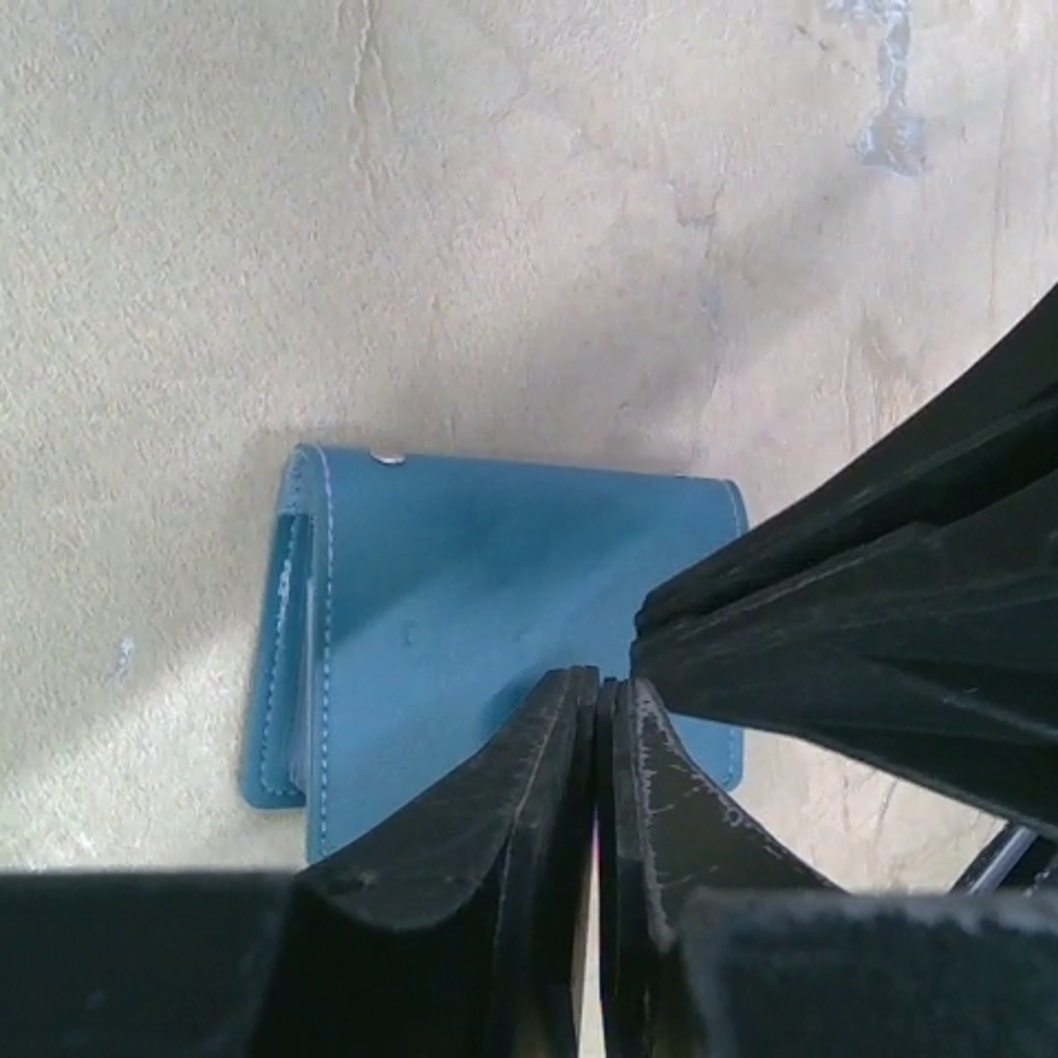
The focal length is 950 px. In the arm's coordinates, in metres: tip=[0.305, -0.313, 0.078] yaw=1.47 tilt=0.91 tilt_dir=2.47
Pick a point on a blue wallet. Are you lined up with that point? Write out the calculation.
Blue wallet: at (461, 574)
Going straight down, the gripper lands at: (453, 630)
Offset right in the image ≈ 0.002 m
Offset up in the image ≈ 0.011 m
Image right, in the arm's axes = (cos(yaw), sin(yaw)) = (cos(1.47), sin(1.47)) = (0.101, 0.995)
Image up, in the arm's axes = (-sin(yaw), cos(yaw)) = (-0.995, 0.101)
Move = offset right * image right + offset up * image up = 0.002 * (0.101, 0.995) + 0.011 * (-0.995, 0.101) = (-0.011, 0.003) m
Goal = tip + move = (0.305, -0.313) + (-0.011, 0.003) = (0.294, -0.310) m
Distance to move = sqrt((-0.011)^2 + 0.003^2) = 0.011 m
Lined up (within 0.02 m)? 0.011 < 0.02, so yes
